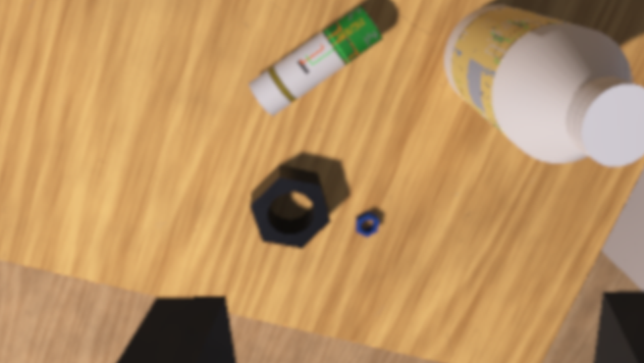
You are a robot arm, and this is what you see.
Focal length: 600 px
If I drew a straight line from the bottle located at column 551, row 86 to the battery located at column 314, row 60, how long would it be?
0.125 metres.

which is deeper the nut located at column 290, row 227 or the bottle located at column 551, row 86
The nut.

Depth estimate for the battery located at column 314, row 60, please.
0.300 metres.

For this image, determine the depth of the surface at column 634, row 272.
0.737 metres.

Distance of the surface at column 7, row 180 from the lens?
0.336 metres.

